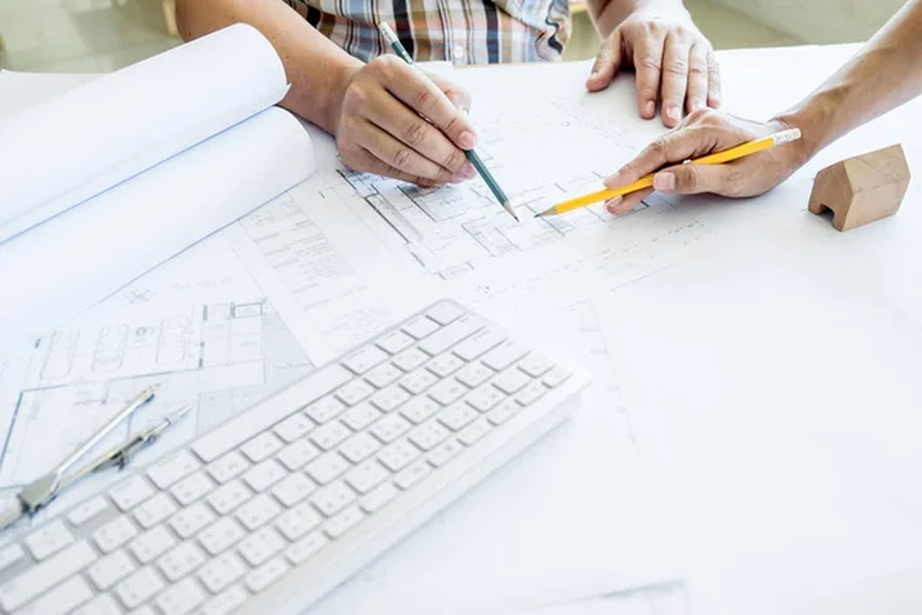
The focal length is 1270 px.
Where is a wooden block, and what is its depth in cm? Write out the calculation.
Pixel: (862, 188)
Opposite edges: (810, 209), (908, 166)
Apparent span = √((908 - 810)² + (209 - 166)²) = 107 px
Actual span ≈ 6.3 cm
Depth = focal length · actual span / apparent span = 1270 · 6.3 / 107 = 74.8 cm
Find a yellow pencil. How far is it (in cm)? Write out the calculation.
Pixel: (649, 180)
Opposite edges: (535, 214), (799, 131)
Apparent span = √((799 - 535)² + (214 - 131)²) = 277 px
Actual span ≈ 16.8 cm
Depth = focal length · actual span / apparent span = 1270 · 16.8 / 277 = 77.0 cm
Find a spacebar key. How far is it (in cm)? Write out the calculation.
Pixel: (271, 412)
Opposite edges: (197, 454), (346, 369)
Apparent span = √((346 - 197)² + (454 - 369)²) = 172 px
Actual span ≈ 8.1 cm
Depth = focal length · actual span / apparent span = 1270 · 8.1 / 172 = 59.8 cm
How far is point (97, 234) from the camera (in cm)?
68.1
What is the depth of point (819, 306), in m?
0.688
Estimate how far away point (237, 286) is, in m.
0.696
